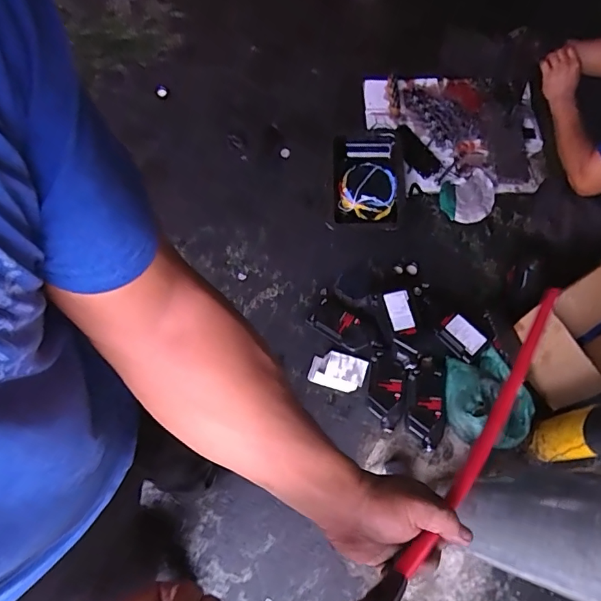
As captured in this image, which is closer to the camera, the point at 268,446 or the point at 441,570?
the point at 268,446

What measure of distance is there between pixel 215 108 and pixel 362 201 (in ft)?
2.097

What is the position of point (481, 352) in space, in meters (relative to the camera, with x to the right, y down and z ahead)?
(0.538, 0.155, 1.301)

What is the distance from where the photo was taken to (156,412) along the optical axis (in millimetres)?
363

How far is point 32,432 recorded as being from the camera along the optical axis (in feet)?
0.878

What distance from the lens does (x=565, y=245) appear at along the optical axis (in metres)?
1.281

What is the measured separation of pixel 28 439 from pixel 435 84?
187.7cm

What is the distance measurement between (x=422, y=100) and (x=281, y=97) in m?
0.552

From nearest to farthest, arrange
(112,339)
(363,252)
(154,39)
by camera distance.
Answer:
1. (112,339)
2. (363,252)
3. (154,39)

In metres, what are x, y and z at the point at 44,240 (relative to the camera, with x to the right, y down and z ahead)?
(-0.128, -0.029, 0.247)

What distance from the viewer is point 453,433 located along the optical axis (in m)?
1.238

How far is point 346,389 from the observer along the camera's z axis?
4.276ft

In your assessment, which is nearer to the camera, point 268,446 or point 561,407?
point 268,446

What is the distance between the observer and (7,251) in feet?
0.703

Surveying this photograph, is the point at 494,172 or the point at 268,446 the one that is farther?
the point at 494,172

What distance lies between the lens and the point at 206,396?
350 mm

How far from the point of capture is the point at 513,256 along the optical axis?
4.633 feet

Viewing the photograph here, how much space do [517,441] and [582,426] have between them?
0.222m

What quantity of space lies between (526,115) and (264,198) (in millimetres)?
999

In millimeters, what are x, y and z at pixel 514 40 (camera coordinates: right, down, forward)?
(622, -745, 1345)

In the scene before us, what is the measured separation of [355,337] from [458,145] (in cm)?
84.5

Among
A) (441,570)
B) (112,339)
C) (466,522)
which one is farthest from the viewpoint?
(441,570)

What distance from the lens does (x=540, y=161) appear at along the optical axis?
165.7 cm
